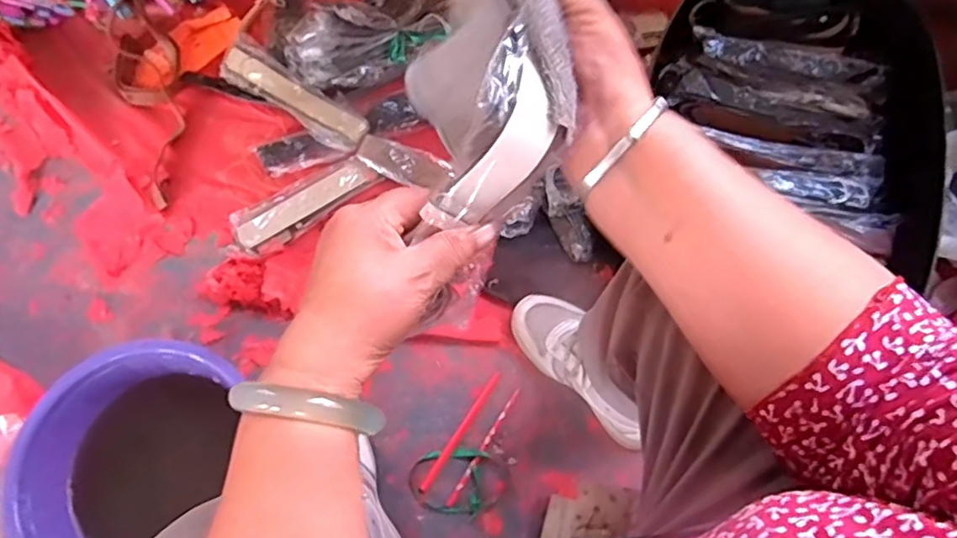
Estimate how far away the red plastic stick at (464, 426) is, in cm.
80.1
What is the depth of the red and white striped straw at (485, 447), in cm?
79.4
